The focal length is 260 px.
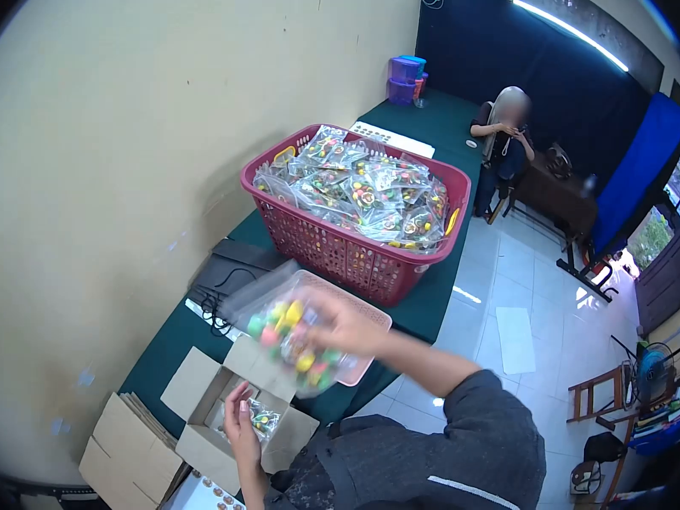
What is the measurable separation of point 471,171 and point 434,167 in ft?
2.464

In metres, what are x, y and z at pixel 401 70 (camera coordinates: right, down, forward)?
(0.480, -1.423, 1.603)

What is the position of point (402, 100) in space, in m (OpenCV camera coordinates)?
(0.509, -1.243, 1.786)

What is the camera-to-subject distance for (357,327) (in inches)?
12.74

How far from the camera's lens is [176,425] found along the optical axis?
0.550 metres

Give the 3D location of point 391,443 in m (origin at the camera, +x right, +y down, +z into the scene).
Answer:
(0.066, 0.233, 0.257)

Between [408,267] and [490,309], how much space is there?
1.522 m

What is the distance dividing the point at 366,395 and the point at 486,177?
2.054 metres

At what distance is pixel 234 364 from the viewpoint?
1.924ft

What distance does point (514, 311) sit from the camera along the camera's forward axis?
5.484ft

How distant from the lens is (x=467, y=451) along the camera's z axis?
184 mm

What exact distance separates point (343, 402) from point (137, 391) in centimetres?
68.1

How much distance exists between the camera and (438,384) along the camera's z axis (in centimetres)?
35.8

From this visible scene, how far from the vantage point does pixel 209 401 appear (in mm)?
560

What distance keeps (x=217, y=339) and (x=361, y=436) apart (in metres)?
0.602

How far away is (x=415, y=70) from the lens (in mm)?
1626

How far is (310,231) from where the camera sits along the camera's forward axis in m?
0.622

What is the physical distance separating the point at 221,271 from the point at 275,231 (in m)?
0.263
